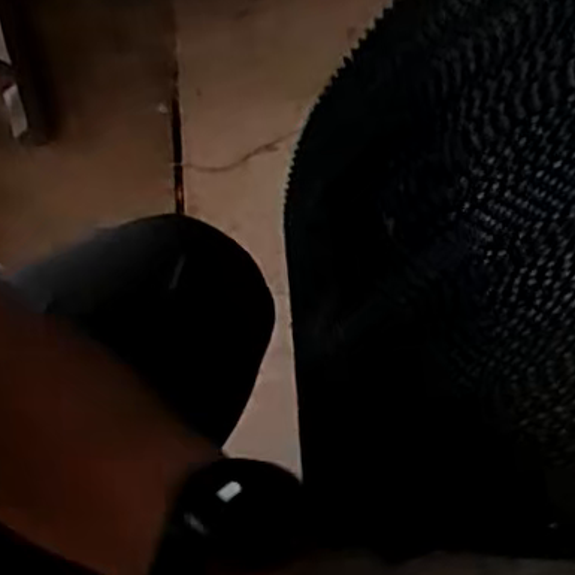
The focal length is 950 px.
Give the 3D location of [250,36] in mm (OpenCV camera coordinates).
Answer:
(-51, -328, 1255)

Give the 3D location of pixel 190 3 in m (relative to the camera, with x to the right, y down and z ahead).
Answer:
(-0.127, -0.365, 1.228)

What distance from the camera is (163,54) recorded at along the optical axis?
1.17 metres

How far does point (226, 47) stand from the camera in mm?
1263

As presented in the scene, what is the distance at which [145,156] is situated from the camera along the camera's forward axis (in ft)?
3.62

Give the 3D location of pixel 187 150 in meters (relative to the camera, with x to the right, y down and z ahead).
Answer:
(-0.120, -0.163, 1.127)

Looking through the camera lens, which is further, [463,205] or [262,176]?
[262,176]

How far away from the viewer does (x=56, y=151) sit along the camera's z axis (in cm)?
113.6

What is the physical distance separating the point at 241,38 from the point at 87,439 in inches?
38.82

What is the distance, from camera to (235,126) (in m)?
1.14

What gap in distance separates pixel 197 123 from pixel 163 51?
0.11 m

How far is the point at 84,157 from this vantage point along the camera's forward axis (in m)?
1.13

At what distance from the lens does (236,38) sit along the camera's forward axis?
1257mm

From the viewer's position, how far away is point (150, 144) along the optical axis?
1104 mm

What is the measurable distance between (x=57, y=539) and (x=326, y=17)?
0.99 m

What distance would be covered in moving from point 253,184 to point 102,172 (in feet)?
0.60

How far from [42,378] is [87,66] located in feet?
2.96

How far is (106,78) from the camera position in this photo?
3.909 ft

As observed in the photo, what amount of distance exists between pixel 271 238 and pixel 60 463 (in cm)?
84.8
